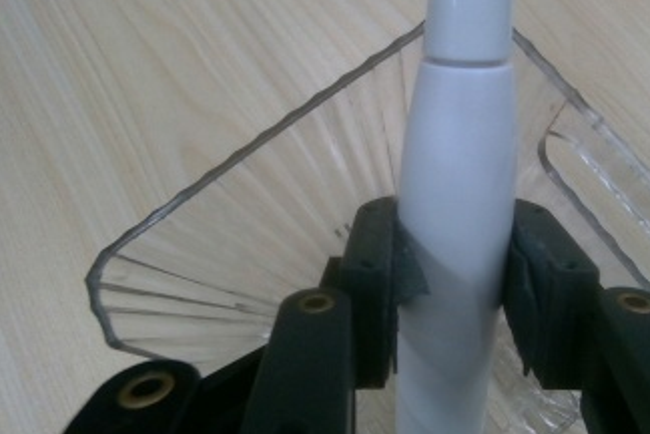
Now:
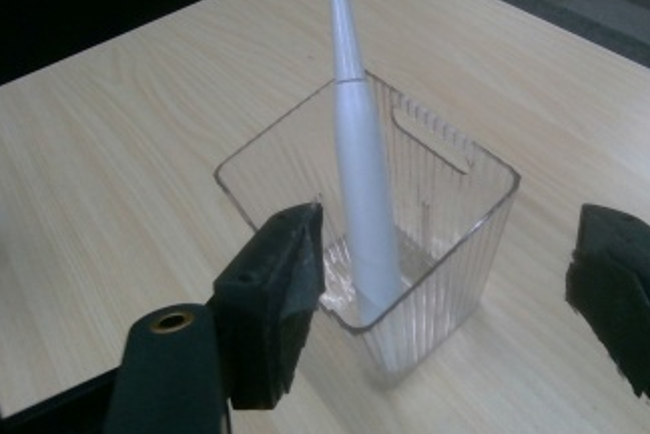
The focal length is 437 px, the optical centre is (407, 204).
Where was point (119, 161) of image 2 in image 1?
[26, 48]
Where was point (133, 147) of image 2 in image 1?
[49, 24]
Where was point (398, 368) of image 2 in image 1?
out of view
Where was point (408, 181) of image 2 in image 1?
hidden
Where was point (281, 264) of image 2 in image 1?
on the gripper
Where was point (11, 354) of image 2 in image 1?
out of view
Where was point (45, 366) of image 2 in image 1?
out of view
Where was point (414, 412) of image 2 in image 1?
out of view
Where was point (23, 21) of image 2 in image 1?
out of view
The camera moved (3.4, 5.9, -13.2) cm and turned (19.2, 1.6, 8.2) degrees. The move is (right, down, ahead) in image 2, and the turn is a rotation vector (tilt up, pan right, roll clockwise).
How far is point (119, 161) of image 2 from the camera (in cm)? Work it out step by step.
In image 1: (26, 48)
Lens distortion: small
Without the rotation = (26, 48) rotated by (-19.2, -1.6, -8.2) degrees = (12, 253)
Parallax in x = 12 - 119 = -107 px
Pixels from centre = 12 - 407 = -395 px
Depth = (focal length * move right - pixels from centre * move ahead) / parallax = (437 * 3.4 - (-395) * (-13.2)) / (-107) = (1485.8 - 5214) / (-107) = -3728.2 / (-107) = 34.8 cm
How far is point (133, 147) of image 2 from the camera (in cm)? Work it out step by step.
In image 1: (49, 24)
Lens distortion: small
Without the rotation = (49, 24) rotated by (-19.2, -1.6, -8.2) degrees = (39, 227)
Parallax in x = 39 - 133 = -94 px
Pixels from centre = 39 - 407 = -368 px
Depth = (focal length * move right - pixels from centre * move ahead) / parallax = (437 * 3.4 - (-368) * (-13.2)) / (-94) = (1485.8 - 4857.6) / (-94) = -3371.8 / (-94) = 35.9 cm
